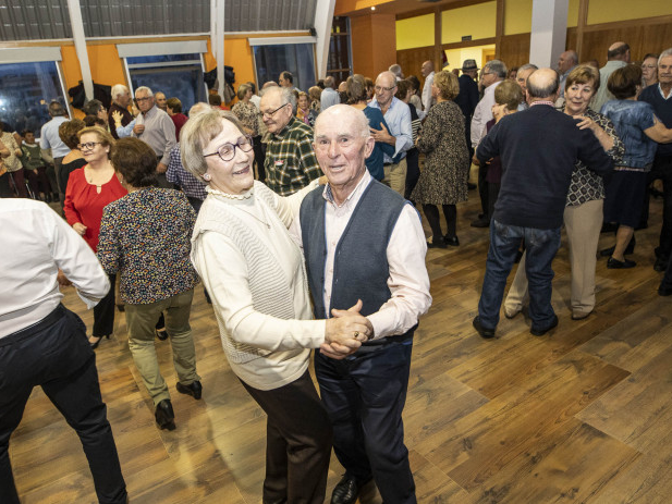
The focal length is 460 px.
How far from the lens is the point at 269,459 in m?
1.71

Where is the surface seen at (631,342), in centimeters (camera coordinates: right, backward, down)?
(185, -296, 57)

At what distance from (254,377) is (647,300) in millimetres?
3226

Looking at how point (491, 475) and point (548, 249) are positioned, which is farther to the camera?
point (548, 249)

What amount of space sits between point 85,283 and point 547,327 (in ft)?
8.99

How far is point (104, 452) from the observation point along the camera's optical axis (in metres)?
1.84

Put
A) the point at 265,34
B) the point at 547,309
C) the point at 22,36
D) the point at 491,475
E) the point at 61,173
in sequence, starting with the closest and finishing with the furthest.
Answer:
the point at 491,475 < the point at 547,309 < the point at 61,173 < the point at 22,36 < the point at 265,34

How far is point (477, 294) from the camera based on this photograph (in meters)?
3.75

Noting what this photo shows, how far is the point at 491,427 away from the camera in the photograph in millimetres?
2340

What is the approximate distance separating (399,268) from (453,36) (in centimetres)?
1233

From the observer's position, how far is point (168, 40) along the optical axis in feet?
35.5

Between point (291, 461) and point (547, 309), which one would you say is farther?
point (547, 309)

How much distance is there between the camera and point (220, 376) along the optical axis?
2.93 m

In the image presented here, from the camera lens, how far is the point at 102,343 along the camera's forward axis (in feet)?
11.3

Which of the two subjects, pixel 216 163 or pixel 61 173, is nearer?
pixel 216 163

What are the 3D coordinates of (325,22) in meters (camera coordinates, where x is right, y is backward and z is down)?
(-0.30, -12.42, -6.17)

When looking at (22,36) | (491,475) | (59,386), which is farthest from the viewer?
(22,36)

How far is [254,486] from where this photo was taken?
2.10 meters

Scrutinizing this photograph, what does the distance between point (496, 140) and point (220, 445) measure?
232 centimetres

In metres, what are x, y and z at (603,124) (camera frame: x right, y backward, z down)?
(1.63, -2.87, -0.78)

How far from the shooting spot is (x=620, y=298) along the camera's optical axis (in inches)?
138

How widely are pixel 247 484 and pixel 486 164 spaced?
3.98 metres

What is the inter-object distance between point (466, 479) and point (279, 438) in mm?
928
